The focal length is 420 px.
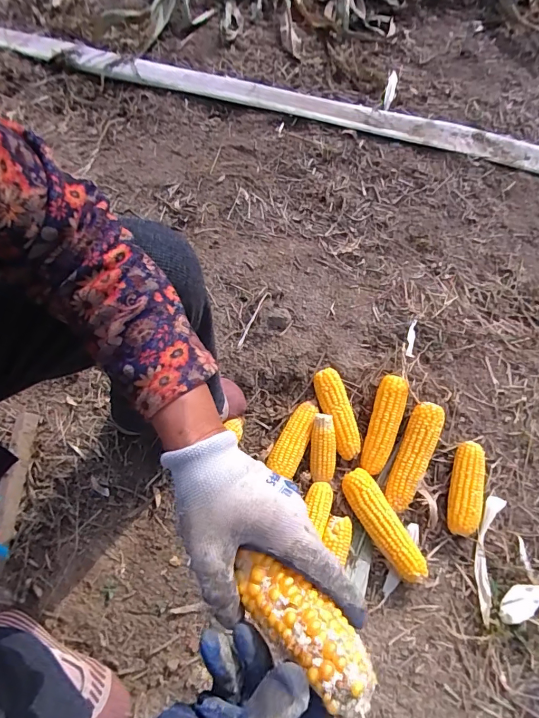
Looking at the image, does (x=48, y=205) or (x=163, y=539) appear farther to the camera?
(x=163, y=539)

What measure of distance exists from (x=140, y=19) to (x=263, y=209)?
0.728 metres

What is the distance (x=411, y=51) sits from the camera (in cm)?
130.8

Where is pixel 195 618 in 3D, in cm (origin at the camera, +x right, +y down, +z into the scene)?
(-11.4, 40.0, 64.2)

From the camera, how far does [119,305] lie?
0.305 meters

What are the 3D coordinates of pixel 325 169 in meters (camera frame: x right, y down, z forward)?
(0.140, -0.471, 1.033)

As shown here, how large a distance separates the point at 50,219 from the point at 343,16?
1507 millimetres

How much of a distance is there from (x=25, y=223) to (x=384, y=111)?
113.5 centimetres

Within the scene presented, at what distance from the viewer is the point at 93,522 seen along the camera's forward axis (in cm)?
68.9

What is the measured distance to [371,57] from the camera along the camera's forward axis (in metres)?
1.275

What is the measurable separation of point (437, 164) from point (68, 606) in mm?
1224

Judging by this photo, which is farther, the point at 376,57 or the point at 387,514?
the point at 376,57

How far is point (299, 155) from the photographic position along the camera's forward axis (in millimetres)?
1039

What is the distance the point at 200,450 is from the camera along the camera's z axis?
0.283 metres

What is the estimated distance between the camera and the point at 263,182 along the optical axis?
100.3cm

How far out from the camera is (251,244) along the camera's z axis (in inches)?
36.54

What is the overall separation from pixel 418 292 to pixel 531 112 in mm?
750

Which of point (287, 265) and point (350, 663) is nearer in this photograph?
point (350, 663)

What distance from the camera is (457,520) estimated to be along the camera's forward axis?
692 millimetres

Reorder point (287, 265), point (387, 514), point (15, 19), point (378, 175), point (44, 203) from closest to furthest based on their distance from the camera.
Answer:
1. point (44, 203)
2. point (387, 514)
3. point (287, 265)
4. point (378, 175)
5. point (15, 19)

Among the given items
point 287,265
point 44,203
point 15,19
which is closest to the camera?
point 44,203

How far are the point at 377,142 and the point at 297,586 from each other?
43.89 inches

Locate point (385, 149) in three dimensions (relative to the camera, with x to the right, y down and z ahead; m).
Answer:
(0.298, -0.540, 1.071)
